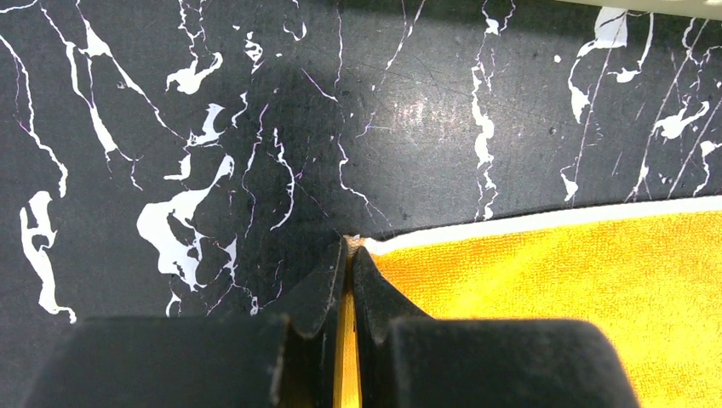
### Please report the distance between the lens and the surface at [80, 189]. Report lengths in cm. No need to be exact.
Roughly 14 cm from the viewpoint.

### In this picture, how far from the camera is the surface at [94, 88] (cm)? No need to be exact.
It's 13 cm away.

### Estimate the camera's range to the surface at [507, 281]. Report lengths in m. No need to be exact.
It's roughly 0.15 m from the lens.

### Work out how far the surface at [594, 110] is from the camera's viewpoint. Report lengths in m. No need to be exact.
Somewhere near 0.14 m.

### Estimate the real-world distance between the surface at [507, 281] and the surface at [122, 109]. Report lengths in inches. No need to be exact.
Around 7 in, point to point.

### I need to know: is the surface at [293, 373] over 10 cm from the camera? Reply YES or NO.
NO

